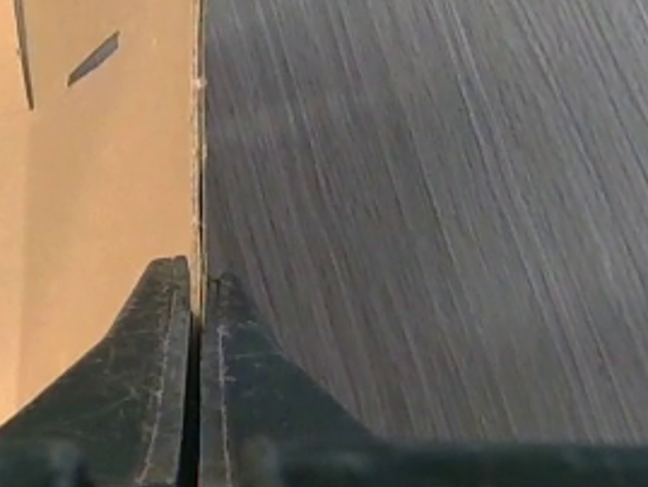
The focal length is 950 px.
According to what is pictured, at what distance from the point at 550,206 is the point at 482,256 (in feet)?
0.10

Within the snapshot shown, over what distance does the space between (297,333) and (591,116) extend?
0.14 m

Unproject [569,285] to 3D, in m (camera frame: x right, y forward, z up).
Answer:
(0.086, 0.349, -0.014)

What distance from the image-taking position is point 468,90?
14.44 inches

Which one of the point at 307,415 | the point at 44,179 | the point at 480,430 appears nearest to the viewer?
the point at 307,415

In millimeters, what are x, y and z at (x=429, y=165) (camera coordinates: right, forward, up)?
(39, 363, 30)

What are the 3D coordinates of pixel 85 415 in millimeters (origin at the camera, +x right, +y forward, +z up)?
(-22, 85, -16)

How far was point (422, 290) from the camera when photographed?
35.5 centimetres

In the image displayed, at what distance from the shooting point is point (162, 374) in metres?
0.10

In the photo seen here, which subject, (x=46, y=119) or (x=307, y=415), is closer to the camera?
(x=307, y=415)

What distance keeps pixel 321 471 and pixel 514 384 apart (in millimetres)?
319

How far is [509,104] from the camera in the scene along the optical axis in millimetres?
364

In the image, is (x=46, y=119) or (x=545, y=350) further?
(x=46, y=119)

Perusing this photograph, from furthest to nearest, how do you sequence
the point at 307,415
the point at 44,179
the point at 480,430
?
the point at 44,179
the point at 480,430
the point at 307,415

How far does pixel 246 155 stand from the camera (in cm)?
37.2

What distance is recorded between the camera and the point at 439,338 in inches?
13.81

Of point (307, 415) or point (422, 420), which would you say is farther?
point (422, 420)

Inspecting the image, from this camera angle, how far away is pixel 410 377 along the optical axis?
349mm

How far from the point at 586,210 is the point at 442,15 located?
9.3 centimetres

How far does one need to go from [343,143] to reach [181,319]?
259 mm

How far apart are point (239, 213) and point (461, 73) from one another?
0.332 feet

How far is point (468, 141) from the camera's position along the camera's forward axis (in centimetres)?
36.3

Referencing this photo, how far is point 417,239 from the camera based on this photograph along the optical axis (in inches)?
14.10
